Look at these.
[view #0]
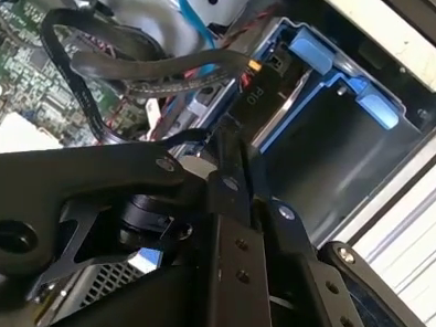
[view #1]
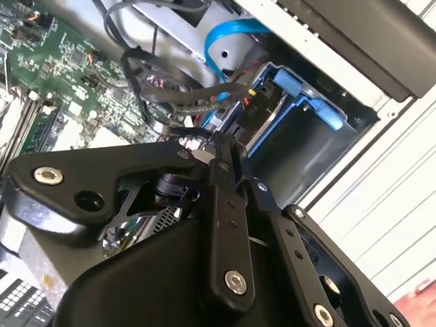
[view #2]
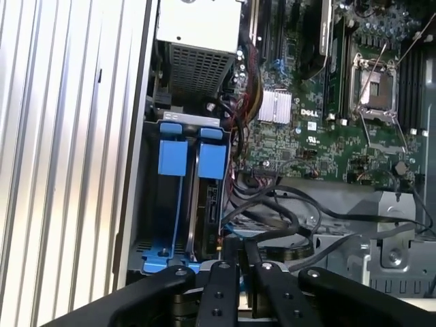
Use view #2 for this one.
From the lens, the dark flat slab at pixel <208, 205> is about 211 mm away.
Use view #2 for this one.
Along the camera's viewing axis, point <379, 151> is 395 mm out.
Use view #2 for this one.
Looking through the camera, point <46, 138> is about 327 mm away.
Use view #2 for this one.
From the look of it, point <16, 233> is 314 mm from the camera.
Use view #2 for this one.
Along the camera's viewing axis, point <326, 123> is 379 mm out.
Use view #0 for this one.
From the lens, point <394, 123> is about 159 mm away.
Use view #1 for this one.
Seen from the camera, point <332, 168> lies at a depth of 158 mm.
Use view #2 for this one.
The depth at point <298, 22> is 375 mm.
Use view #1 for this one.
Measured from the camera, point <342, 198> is 337 mm away.
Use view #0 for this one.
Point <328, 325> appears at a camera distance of 80 mm.
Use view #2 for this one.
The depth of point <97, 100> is 343 mm.
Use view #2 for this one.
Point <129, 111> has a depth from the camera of 352 mm.
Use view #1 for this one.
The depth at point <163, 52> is 290 mm.
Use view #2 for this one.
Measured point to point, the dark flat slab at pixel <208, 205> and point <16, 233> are 256 mm apart.
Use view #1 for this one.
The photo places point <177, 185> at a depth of 108 mm.
